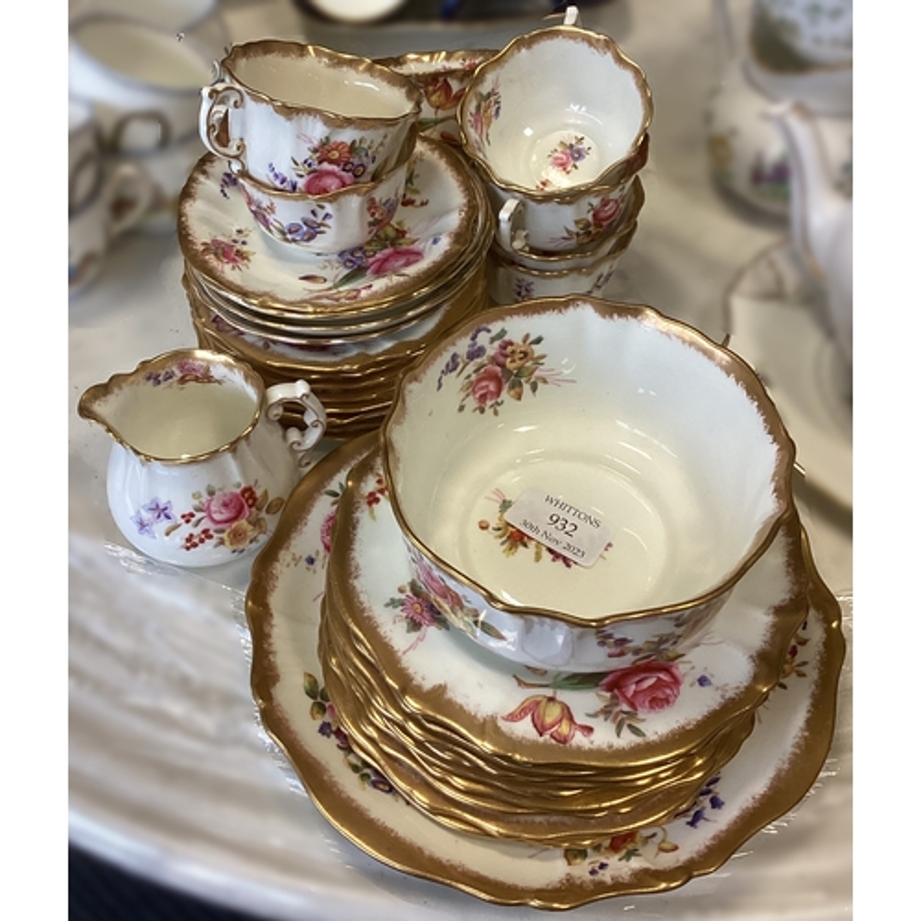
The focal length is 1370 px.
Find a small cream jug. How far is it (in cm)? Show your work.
Location: (199, 454)
Edge pixels: (78, 409), (293, 487)
Apparent size = sqrt((293 - 78)**2 + (487 - 409)**2) = 229 px
Real size ~ 8.5 cm
Distance from the camera = focal length * real size / apparent size = 1370 * 8.5 / 229 = 50.9 cm
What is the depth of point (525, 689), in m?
0.43
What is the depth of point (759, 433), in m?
0.47
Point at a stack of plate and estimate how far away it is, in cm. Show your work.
Location: (338, 290)
Edge pixels: (190, 304), (485, 264)
Apparent size = sqrt((485 - 190)**2 + (304 - 264)**2) = 298 px
Real size ~ 11.3 cm
Distance from the camera = focal length * real size / apparent size = 1370 * 11.3 / 298 = 51.9 cm
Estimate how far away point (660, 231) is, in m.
0.65
